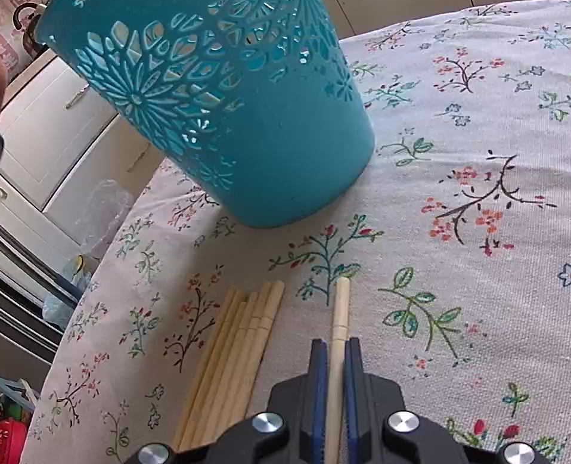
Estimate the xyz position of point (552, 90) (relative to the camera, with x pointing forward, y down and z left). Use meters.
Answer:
(0.149, -0.082, -0.140)

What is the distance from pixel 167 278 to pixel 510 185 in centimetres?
20.2

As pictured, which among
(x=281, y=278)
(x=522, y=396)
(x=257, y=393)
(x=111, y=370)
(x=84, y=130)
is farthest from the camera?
(x=84, y=130)

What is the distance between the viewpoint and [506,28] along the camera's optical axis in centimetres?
21.0

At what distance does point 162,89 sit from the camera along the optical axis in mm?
133

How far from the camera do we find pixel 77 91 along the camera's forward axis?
105.9 centimetres

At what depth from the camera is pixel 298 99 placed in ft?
0.49

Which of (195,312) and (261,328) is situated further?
(195,312)

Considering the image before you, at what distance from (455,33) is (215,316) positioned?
26.9 centimetres

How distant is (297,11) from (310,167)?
7.4 centimetres

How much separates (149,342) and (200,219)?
9.2cm

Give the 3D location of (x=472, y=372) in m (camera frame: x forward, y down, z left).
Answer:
(0.097, 0.043, -0.057)

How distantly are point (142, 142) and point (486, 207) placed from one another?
134.4 cm

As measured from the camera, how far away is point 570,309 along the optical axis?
0.09 meters

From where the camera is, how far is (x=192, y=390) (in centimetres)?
15.3

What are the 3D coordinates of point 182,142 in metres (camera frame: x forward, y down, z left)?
(0.158, -0.040, 0.047)

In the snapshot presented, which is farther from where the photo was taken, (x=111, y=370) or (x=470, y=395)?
(x=111, y=370)

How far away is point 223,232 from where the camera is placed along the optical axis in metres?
0.22

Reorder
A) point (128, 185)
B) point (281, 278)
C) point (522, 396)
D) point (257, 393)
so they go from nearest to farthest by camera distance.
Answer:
1. point (522, 396)
2. point (257, 393)
3. point (281, 278)
4. point (128, 185)

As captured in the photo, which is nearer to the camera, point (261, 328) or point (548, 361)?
point (548, 361)

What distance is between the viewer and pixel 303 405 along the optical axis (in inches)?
3.28

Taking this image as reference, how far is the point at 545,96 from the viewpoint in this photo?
15.0 cm

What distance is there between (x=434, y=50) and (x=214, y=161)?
190mm
